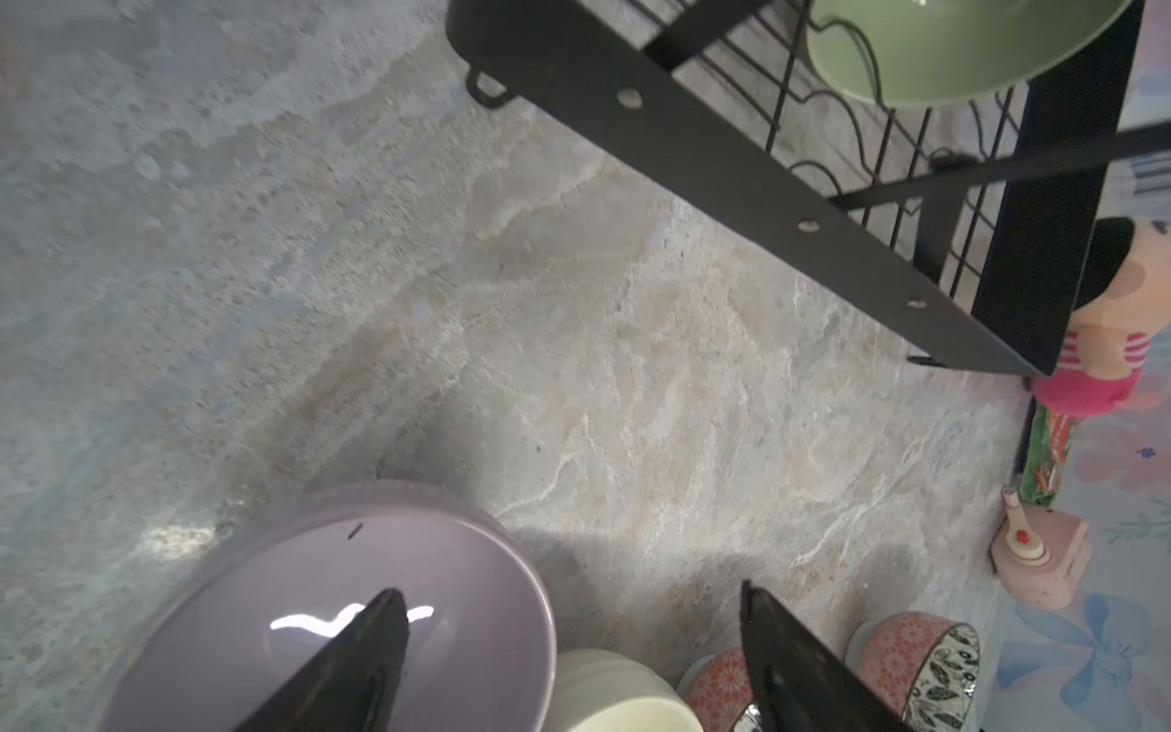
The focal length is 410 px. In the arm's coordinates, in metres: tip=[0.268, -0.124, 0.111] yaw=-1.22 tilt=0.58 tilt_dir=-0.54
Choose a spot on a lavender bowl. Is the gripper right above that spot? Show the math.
Lavender bowl: at (304, 634)
Where the gripper would land: (476, 470)
Gap right in the image ≈ -0.069 m
Gap up in the image ≈ -0.051 m
Image right, in the arm's axes = (cos(yaw), sin(yaw)) = (cos(-1.22), sin(-1.22)) = (0.344, -0.939)
Image up, in the arm's axes = (-sin(yaw), cos(yaw)) = (0.939, 0.344)
Move = gap right × image right + gap up × image up = -0.069 × (0.344, -0.939) + (-0.051) × (0.939, 0.344) = (-0.072, 0.047) m
New position = tip + move = (0.268, -0.124) + (-0.072, 0.047) = (0.196, -0.077) m
Length of the move = √((-0.072)² + 0.047²) = 0.086 m
Lined up (within 0.02 m)? 0.086 ≥ 0.02, so no
